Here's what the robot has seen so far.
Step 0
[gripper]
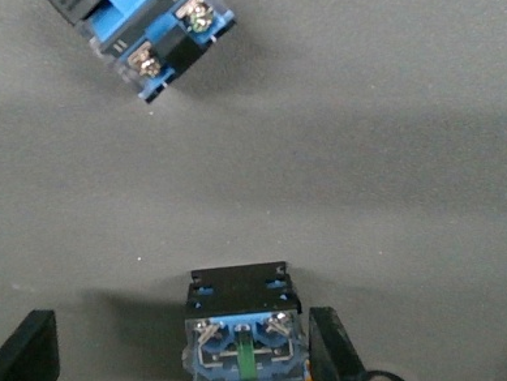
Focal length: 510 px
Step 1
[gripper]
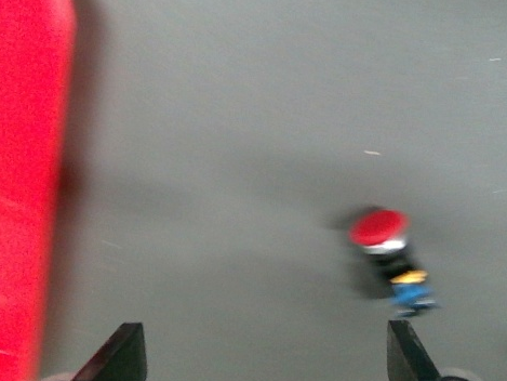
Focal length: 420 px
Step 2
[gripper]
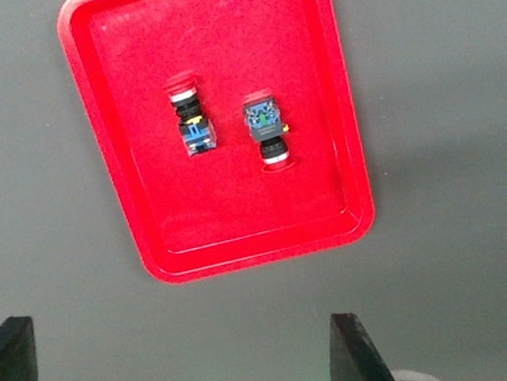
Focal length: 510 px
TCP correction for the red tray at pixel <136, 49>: left: 74 millimeters and up: 142 millimeters
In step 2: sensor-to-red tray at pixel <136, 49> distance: 527 millimeters
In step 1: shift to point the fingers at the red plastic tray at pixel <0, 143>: left: 197 millimeters and up: 84 millimeters
